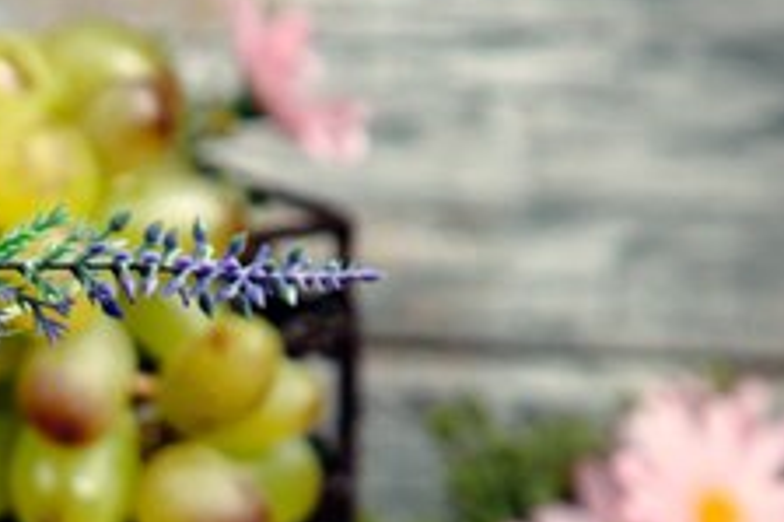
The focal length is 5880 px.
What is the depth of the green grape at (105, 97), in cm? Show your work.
Opposite edges: (114, 24), (114, 174)
Actual span ~ 2.2 cm
Apparent span = 174 - 24 = 150 px
Depth = focal length * actual span / apparent span = 5880 * 2.2 / 150 = 86.2 cm
